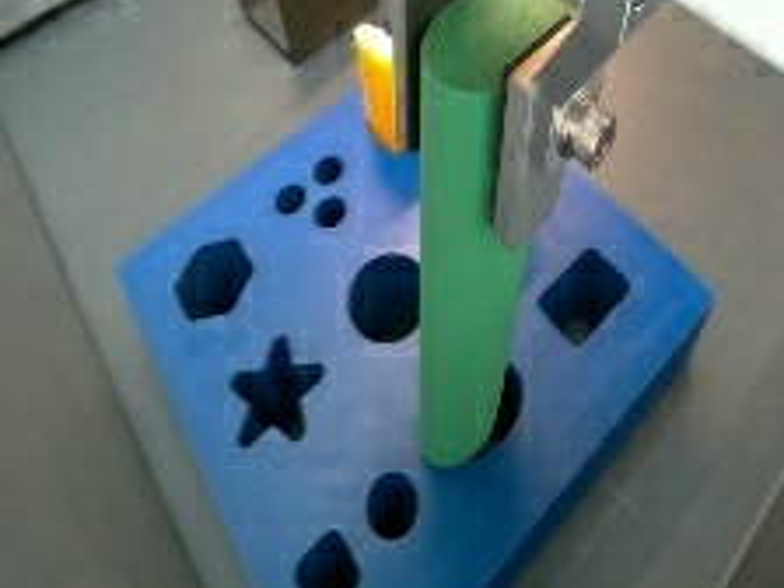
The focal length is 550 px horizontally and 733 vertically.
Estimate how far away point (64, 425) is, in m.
0.284
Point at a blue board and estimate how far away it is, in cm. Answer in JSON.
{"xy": [271, 323], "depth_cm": 28.1}
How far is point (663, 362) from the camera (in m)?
0.257
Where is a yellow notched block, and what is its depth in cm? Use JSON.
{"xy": [372, 43], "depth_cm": 30.2}
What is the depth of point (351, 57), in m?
0.465
